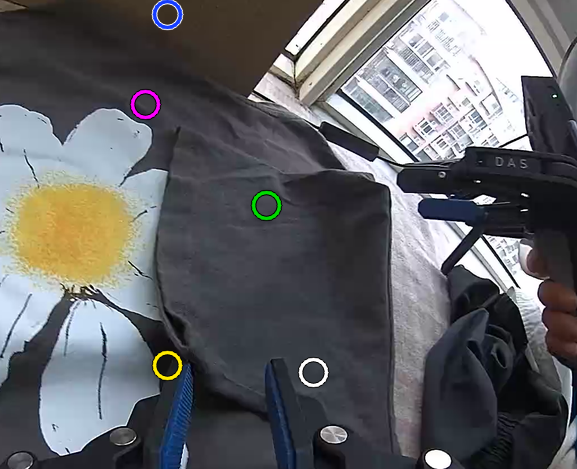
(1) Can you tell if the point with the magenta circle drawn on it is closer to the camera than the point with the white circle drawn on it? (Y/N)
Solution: N
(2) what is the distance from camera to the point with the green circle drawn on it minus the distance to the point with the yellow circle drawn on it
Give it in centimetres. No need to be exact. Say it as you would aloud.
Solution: ten centimetres
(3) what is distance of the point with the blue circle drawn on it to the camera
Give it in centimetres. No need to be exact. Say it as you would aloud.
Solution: twenty-five centimetres
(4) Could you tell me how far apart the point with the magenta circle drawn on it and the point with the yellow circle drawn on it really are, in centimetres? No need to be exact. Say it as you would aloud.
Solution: nineteen centimetres
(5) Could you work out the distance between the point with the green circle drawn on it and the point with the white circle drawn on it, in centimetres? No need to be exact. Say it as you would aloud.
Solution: twelve centimetres
